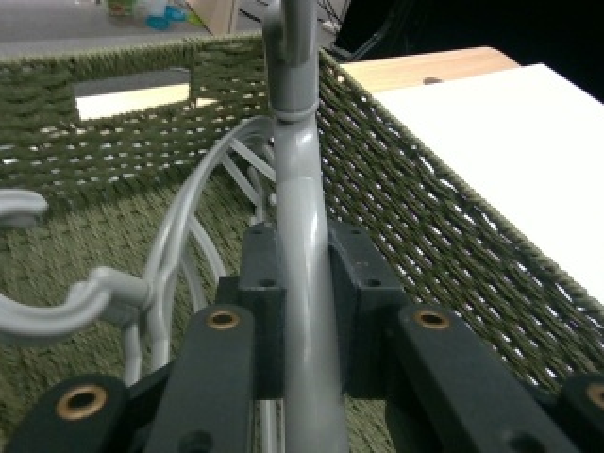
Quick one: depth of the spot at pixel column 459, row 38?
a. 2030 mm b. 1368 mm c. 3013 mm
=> b
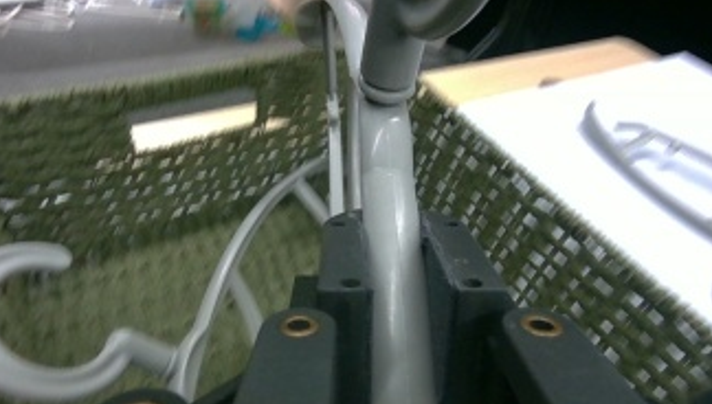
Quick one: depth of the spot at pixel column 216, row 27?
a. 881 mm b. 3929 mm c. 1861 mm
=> c
